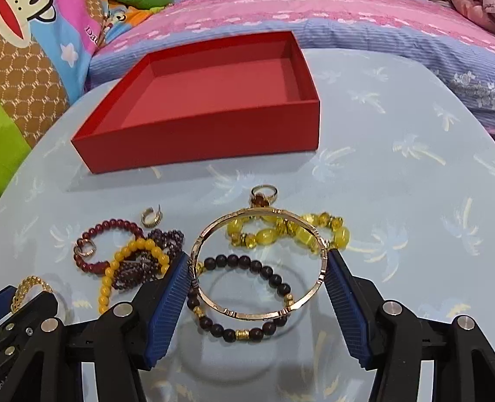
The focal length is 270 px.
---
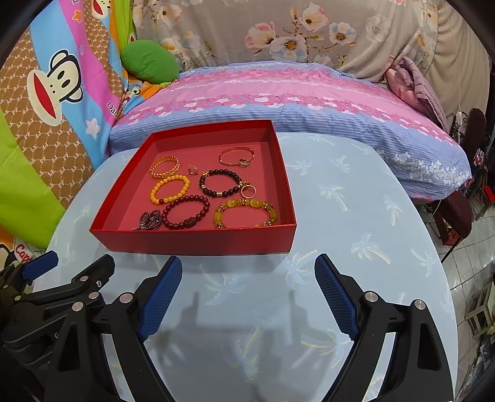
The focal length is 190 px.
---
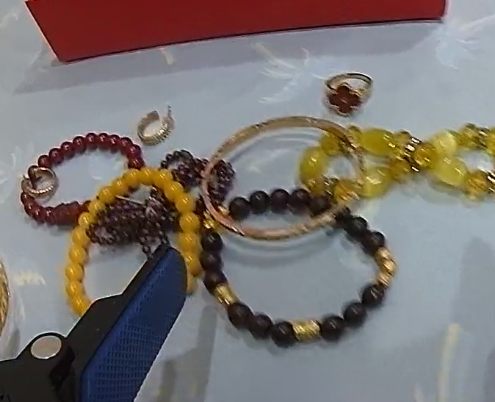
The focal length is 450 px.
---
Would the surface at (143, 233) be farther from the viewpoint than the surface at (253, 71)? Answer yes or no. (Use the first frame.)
no
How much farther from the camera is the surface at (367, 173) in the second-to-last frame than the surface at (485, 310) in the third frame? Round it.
0.15 meters
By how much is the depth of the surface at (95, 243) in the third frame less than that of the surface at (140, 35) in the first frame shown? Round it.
0.35 meters
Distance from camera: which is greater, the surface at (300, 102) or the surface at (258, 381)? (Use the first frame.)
the surface at (300, 102)
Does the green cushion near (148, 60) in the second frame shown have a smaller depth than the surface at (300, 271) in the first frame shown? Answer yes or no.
no
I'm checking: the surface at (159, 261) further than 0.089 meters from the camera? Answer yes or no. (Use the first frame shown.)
yes
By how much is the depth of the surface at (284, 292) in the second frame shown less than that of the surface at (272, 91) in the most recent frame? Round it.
0.03 meters
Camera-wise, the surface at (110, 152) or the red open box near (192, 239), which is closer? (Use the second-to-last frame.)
the red open box near (192, 239)
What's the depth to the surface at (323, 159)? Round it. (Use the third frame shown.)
about 0.17 meters
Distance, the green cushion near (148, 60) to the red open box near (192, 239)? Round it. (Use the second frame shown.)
about 0.92 meters
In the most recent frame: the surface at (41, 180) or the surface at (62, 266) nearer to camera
the surface at (62, 266)
